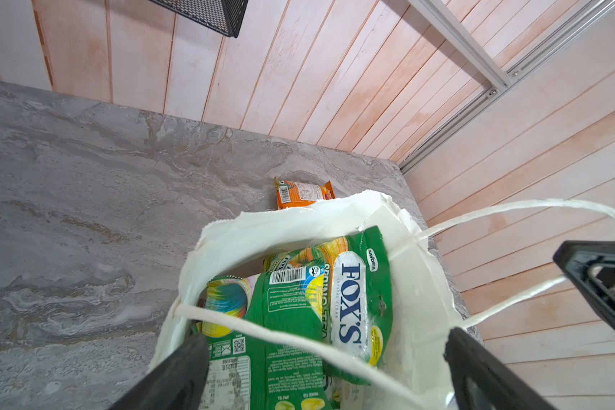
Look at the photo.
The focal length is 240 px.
From where the picture was taken, the orange pouch is about 485 mm away.
In the left-right direction, the orange pouch is displaced from the claw by 63 mm left.
